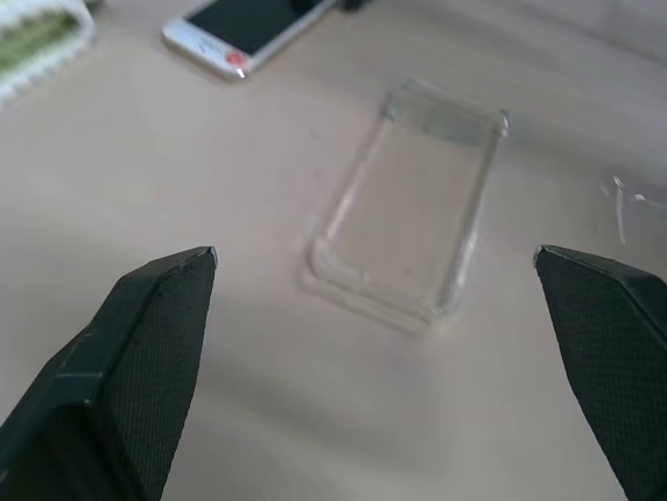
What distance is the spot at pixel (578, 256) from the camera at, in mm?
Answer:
The spot at pixel (578, 256) sits about 87 mm away.
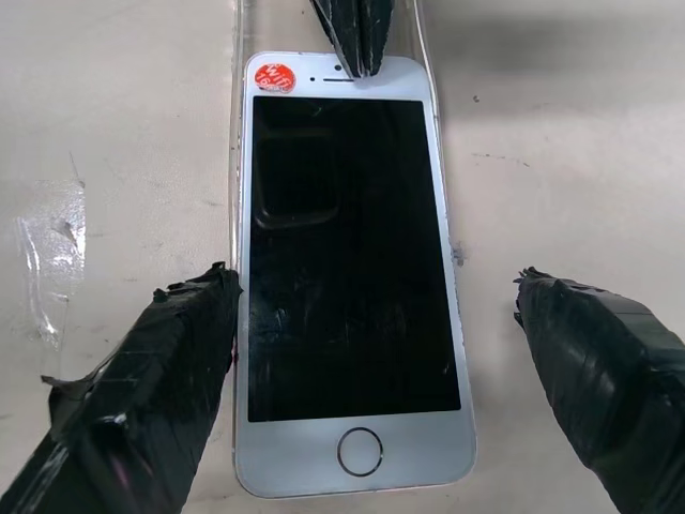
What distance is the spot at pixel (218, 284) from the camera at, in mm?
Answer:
The spot at pixel (218, 284) sits about 89 mm away.
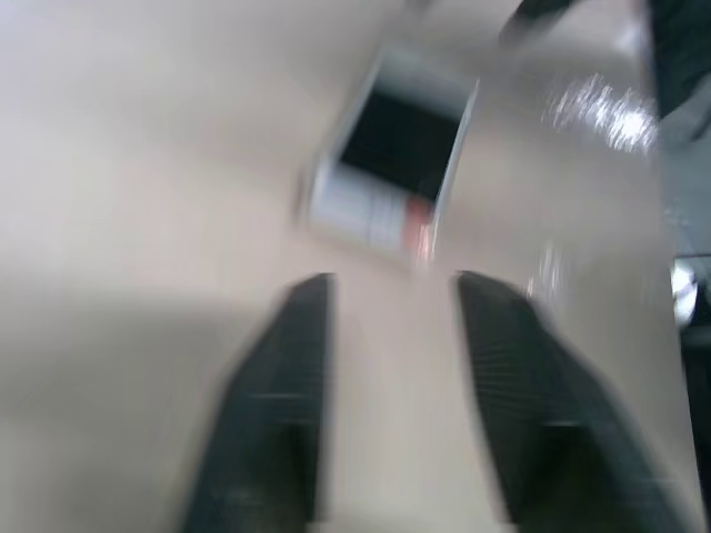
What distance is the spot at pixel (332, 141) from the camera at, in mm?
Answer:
The spot at pixel (332, 141) sits about 196 mm away.
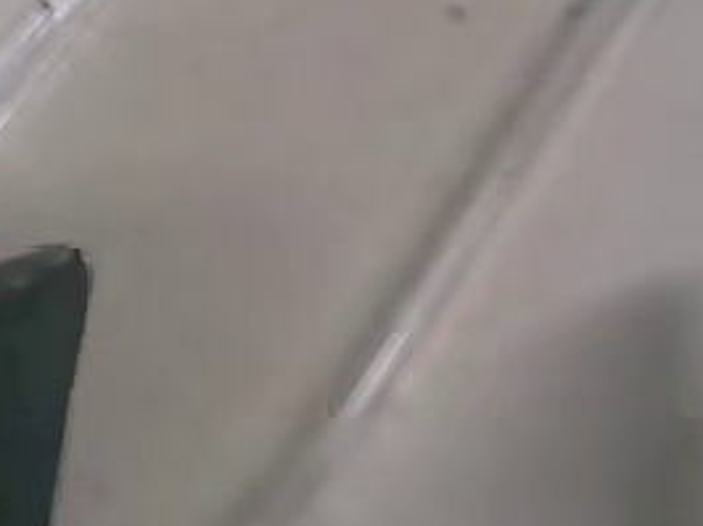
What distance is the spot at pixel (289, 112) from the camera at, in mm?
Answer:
The spot at pixel (289, 112) sits about 121 mm away.
